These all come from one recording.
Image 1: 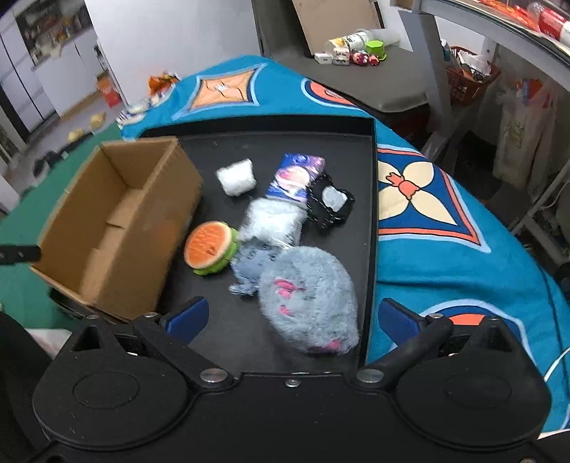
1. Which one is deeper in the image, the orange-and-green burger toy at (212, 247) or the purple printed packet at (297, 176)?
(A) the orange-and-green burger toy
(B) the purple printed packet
(B)
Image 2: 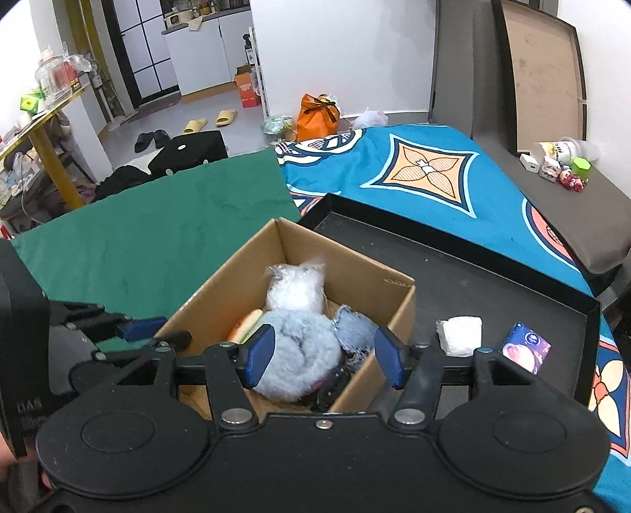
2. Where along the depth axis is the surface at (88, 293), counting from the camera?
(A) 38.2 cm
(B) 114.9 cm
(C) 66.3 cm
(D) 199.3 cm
(A)
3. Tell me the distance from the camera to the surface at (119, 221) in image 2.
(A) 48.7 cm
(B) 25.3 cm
(A)
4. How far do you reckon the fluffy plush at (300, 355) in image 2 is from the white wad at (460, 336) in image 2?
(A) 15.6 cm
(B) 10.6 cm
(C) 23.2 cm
(A)
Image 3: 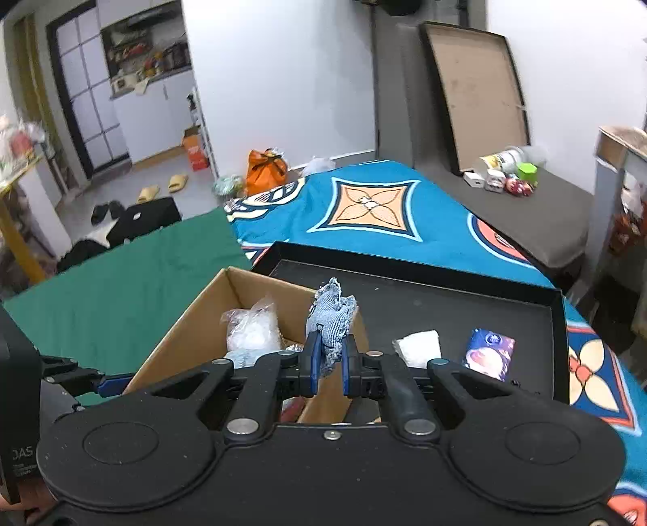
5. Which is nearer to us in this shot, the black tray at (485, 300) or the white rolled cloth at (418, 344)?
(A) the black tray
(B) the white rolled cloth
(B)
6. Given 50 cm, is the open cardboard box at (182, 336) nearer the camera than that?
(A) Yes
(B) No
(A)
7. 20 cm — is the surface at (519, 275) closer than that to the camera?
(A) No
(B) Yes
(A)
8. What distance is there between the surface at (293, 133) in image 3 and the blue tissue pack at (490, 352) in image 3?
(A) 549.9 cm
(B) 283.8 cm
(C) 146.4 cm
(C)
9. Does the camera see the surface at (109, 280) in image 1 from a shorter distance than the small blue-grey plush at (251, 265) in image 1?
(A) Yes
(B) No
(A)
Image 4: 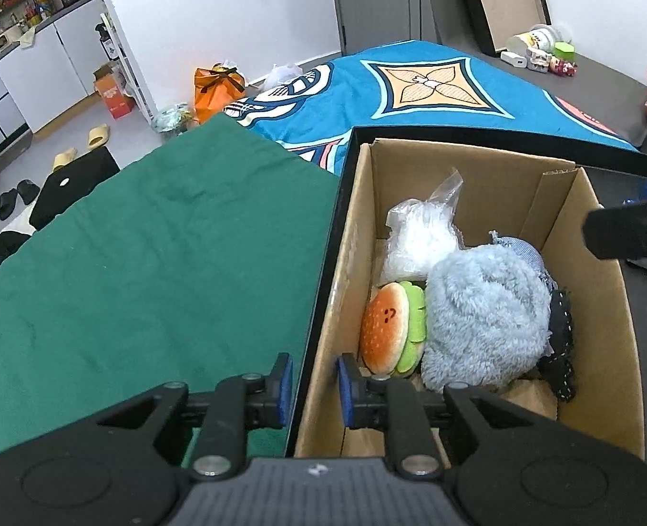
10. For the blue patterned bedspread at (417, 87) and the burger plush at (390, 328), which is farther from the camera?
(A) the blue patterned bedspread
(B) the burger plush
(A)
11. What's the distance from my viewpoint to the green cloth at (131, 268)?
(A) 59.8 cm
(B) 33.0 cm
(B)
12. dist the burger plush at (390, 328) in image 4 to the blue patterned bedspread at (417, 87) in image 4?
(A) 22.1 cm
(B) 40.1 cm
(B)
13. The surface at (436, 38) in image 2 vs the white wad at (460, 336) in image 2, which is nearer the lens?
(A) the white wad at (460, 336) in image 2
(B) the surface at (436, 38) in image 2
(A)
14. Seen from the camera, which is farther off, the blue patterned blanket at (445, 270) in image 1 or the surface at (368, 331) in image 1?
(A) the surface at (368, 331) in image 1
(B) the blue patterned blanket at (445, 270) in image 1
(B)
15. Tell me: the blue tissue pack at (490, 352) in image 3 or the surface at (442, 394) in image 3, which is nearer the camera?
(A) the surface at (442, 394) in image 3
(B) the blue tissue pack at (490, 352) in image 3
(A)
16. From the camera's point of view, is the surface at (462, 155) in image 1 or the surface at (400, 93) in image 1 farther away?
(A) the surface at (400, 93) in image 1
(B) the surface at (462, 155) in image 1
(B)
